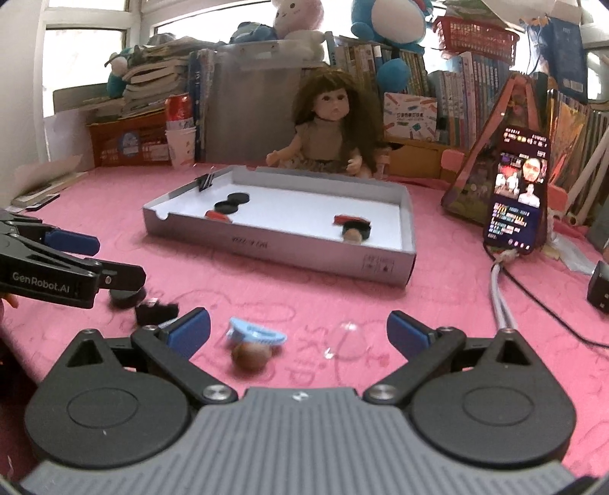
### The spot at (467, 105) and the blue clip seen at (256, 335): which one is nearer to the camera?
Closer: the blue clip seen at (256, 335)

### Distance of the spot at (143, 307) relative to the spot at (298, 106)? Answer in metres. A rough figure will do.
~0.47 m

### The spot at (143, 307) is how far from the camera? Answer in metres. A rough figure will do.
Roughly 0.18 m.

